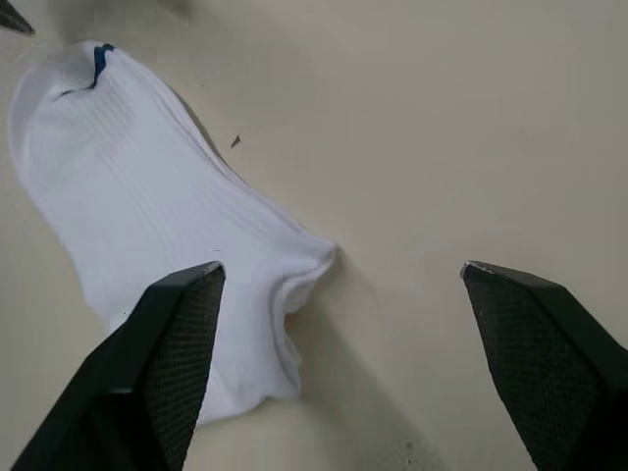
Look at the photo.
Which one is deeper in the image, the surface at 351,289 or the white socks near 167,226? the white socks near 167,226
Need depth of the surface at 79,90 from the camera. Report lengths in inches. 8.8 inches
Find the distance between the surface at 337,453 and the camera. Report lengths in inches. 5.2 inches
